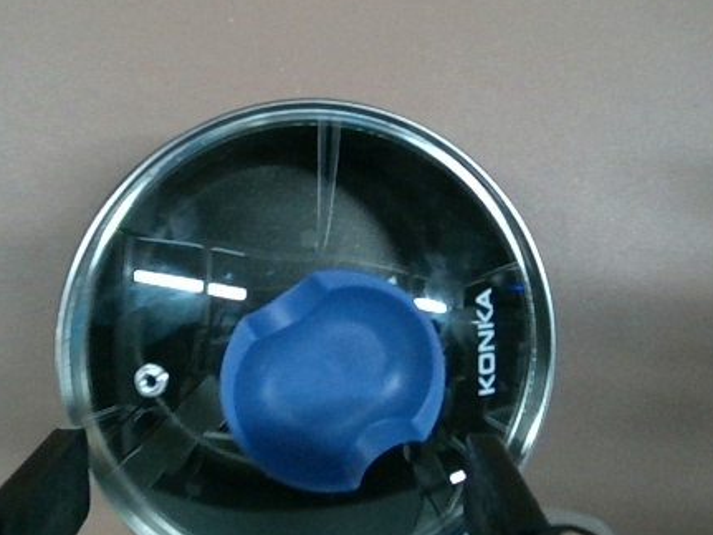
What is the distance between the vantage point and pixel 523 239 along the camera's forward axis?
223 mm

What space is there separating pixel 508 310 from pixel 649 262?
0.141 meters

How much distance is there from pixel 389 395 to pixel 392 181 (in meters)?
0.102

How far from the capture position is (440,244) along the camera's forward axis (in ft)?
0.813

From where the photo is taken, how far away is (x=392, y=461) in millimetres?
234

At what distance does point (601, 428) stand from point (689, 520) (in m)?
0.067

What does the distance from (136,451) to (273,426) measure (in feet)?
0.239

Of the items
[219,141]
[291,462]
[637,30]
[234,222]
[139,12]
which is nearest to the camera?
[291,462]

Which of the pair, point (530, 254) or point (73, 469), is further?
point (530, 254)

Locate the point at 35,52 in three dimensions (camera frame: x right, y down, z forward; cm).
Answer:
(-14.7, -9.9, 27.9)

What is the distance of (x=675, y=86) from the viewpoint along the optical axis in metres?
0.331

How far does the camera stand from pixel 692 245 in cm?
33.6

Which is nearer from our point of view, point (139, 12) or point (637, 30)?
point (139, 12)

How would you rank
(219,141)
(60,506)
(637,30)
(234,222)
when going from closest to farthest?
(60,506)
(219,141)
(234,222)
(637,30)

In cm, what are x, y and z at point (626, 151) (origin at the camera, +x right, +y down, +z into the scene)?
(13.6, -5.9, 32.8)

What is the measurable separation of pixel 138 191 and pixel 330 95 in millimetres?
124

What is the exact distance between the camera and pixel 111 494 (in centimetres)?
21.4

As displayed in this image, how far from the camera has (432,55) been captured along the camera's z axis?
1.015 feet

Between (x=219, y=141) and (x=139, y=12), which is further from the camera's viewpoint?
(x=139, y=12)

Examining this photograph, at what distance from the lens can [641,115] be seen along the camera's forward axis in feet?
1.077

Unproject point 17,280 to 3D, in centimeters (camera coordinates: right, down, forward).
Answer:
(-15.5, 0.6, 28.4)

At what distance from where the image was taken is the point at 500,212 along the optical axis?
0.734 feet
